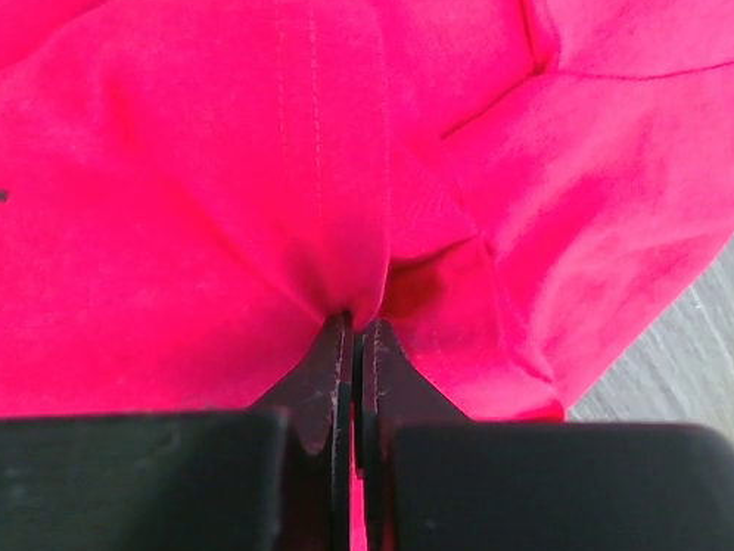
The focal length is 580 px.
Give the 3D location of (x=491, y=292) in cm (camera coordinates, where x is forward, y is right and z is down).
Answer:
(15.2, 3.3, 0.4)

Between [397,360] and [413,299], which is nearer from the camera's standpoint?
[397,360]

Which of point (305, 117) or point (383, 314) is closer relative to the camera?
point (305, 117)

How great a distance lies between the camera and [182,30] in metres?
0.12

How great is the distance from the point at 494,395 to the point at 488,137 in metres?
0.07

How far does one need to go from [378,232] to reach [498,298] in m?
0.04

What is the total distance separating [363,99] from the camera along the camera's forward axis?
134mm

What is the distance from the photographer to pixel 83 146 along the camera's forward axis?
0.408ft

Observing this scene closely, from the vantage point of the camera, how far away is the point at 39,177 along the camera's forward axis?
0.406 feet

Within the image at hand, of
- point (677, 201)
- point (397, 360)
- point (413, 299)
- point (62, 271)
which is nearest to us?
point (397, 360)

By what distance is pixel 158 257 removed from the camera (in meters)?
0.14

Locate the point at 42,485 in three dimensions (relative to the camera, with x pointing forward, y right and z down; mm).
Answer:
(32, -18, 12)

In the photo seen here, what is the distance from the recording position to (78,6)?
4.89 inches

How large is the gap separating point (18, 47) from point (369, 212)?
0.09 meters

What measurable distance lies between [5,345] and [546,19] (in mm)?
164

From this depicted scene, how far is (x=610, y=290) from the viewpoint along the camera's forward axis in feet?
0.68

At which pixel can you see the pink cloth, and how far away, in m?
[342, 205], 0.139 m

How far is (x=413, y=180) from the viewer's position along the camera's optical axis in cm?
14.7
